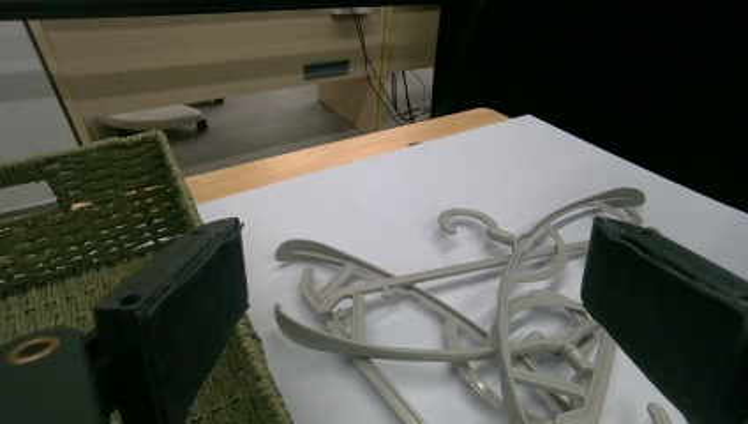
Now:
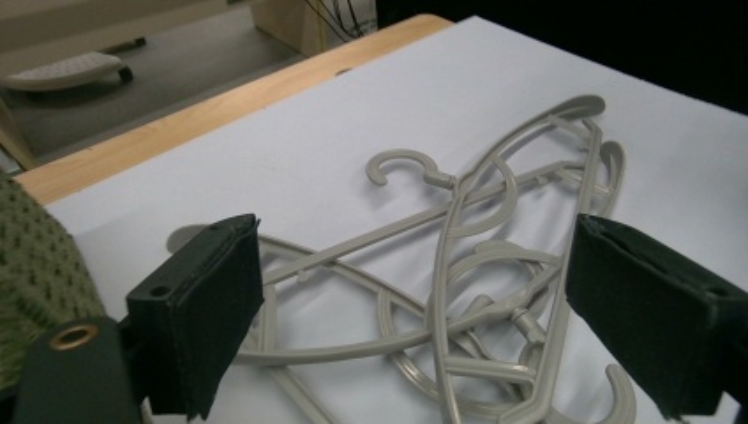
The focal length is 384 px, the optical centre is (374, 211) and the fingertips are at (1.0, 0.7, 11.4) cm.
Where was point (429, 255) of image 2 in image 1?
[489, 295]
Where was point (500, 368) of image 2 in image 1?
[556, 382]
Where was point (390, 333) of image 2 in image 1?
[457, 349]
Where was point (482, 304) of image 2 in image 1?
[536, 338]
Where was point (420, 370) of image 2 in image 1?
[484, 382]
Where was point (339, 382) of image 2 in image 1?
[413, 382]
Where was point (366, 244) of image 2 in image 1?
[437, 277]
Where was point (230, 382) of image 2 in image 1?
[319, 368]
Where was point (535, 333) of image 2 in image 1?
[585, 362]
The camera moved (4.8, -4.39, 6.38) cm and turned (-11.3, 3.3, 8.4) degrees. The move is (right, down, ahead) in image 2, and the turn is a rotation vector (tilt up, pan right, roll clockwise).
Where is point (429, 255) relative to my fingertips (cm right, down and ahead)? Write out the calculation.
Same point in image 1: (489, 295)
Lens distortion: small
Without the rotation = (489, 295) rotated by (11.3, -3.3, -8.4) degrees = (469, 202)
Parallax in y = 202 - 255 = -53 px
Pixels from centre = 202 - 211 = -9 px
Depth = (focal length * move down - pixels from centre * move ahead) / parallax = (384 * (-4.39) - (-9) * 6.38) / (-53) = (-1685.76 - (-57.42)) / (-53) = -1628.34 / (-53) = 30.7 cm
Right of the camera = (x - centre x) * depth / focal length = (429 - 374) * 30.7 / 384 = 4.4 cm
Down from the camera = (y - centre y) * depth / focal length = (255 - 211) * 30.7 / 384 = 3.5 cm
Offset = (right, down, depth) - fingertips = (4.4, 3.5, 30.7) - (1.0, 0.7, 11.4) = (3.4, 2.8, 19.3) cm
Between the fingers? no
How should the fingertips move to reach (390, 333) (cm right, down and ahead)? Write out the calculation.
Same point in image 1: (457, 349)
Lens distortion: small
Without the rotation = (457, 349) rotated by (11.3, -3.3, -8.4) degrees = (444, 256)
Parallax in y = 256 - 333 = -77 px
Pixels from centre = 256 - 211 = 45 px
Depth = (focal length * move down - pixels from centre * move ahead) / parallax = (384 * (-4.39) - 45 * 6.38) / (-77) = (-1685.76 - 287.1) / (-77) = -1972.86 / (-77) = 25.6 cm
Right of the camera = (x - centre x) * depth / focal length = (390 - 374) * 25.6 / 384 = 1.1 cm
Down from the camera = (y - centre y) * depth / focal length = (333 - 211) * 25.6 / 384 = 8.1 cm
Offset = (right, down, depth) - fingertips = (1.1, 8.1, 25.6) - (1.0, 0.7, 11.4) = (0.1, 7.4, 14.2) cm
Between the fingers? no
